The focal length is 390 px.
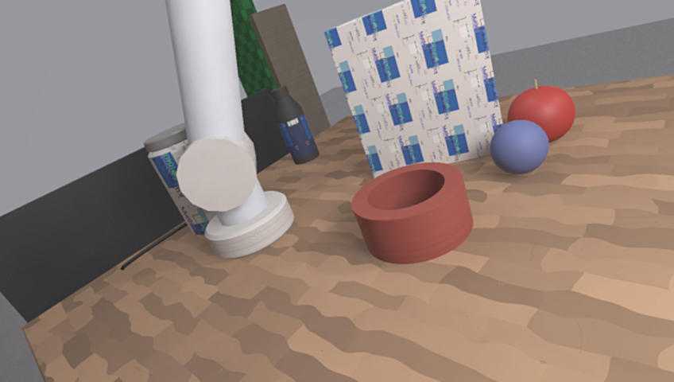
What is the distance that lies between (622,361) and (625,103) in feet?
1.276

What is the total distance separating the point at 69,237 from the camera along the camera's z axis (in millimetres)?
766

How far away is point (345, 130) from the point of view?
815 mm

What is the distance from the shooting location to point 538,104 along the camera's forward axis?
1.388ft

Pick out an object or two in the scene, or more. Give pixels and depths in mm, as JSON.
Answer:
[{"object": "ball", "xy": [519, 146], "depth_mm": 383}, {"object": "bottle", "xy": [294, 126], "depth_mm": 682}, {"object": "box", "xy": [419, 82], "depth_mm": 459}]

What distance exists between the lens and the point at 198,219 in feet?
1.808

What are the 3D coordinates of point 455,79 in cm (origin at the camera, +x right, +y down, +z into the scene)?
(13.6, -12.9, 44.7)

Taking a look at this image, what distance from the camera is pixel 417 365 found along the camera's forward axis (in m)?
0.251

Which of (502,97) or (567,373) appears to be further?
(502,97)

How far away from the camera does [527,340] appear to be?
24.0 centimetres

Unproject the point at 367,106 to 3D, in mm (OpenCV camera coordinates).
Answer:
(39, -107, 491)

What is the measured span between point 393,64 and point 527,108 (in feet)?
0.518

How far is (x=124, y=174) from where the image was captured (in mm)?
831

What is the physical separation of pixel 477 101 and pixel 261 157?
28.45 inches

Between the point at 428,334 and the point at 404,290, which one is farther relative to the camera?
the point at 404,290

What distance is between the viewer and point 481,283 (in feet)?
0.968

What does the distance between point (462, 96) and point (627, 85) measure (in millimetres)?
256

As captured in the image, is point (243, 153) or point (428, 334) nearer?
point (428, 334)
